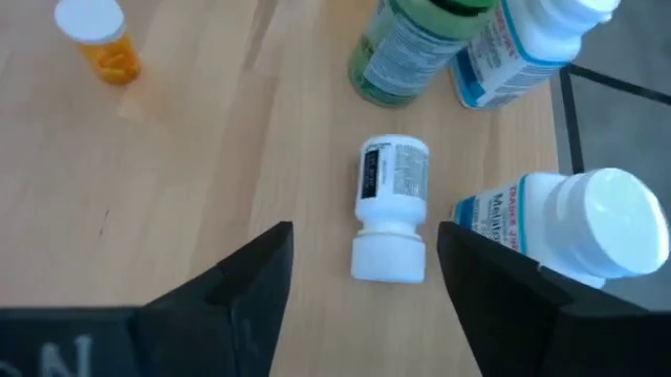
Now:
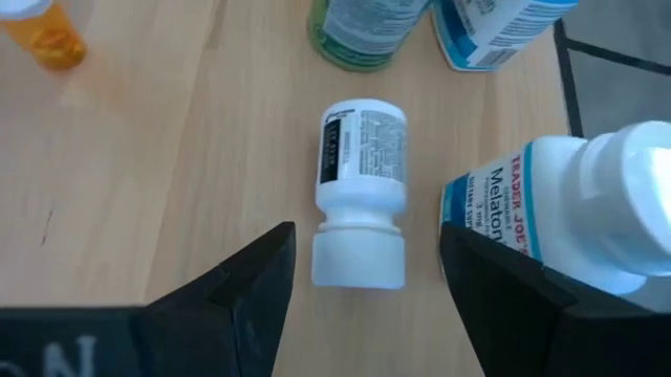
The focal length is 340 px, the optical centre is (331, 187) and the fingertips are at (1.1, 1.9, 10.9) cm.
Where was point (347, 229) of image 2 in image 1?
[380, 235]
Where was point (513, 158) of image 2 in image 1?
[510, 187]
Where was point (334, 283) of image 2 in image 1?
[370, 277]
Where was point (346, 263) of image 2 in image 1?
[379, 262]
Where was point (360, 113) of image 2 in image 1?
[394, 146]
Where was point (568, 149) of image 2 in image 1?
[552, 183]
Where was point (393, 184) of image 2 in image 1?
[418, 202]
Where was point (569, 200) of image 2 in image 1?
[551, 222]
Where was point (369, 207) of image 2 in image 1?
[398, 219]
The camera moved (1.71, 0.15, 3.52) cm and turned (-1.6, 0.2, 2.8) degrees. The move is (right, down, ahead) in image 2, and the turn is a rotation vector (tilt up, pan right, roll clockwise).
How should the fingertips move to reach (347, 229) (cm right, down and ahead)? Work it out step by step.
In image 1: (380, 235)
Lens distortion: small
Without the rotation = (380, 235) rotated by (1.6, -0.2, -2.8) degrees = (381, 223)
Parallax in x = 381 - 347 = 34 px
Pixels from centre = 381 - 331 = 50 px
Depth = (focal length * move right - pixels from centre * move ahead) / parallax = (340 * 1.71 - 50 * 3.52) / 34 = (581.4 - 176) / 34 = 405.4 / 34 = 11.9 cm
Right of the camera = (x - centre x) * depth / focal length = (347 - 331) * 11.9 / 340 = 0.6 cm
Down from the camera = (y - centre y) * depth / focal length = (229 - 187) * 11.9 / 340 = 1.5 cm
Offset = (right, down, depth) - fingertips = (0.6, 1.5, 11.9) - (1.1, 1.9, 10.9) = (-0.5, -0.4, 1.0) cm
Would the fingertips close on that exact spot? maybe
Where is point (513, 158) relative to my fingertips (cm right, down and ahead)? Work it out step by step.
In image 1: (510, 187)
Lens distortion: small, but the point shifts too little to triangulate reliably
Depth by eye ~ 12.0 cm
Right of the camera = (x - centre x) * depth / focal length = (513 - 331) * 12.0 / 340 = 6.4 cm
Down from the camera = (y - centre y) * depth / focal length = (158 - 187) * 12.0 / 340 = -1.0 cm
Offset = (right, down, depth) - fingertips = (6.4, -1.0, 12.0) - (1.1, 1.9, 10.9) = (5.3, -2.9, 1.1) cm
Would the fingertips close on that exact spot? no
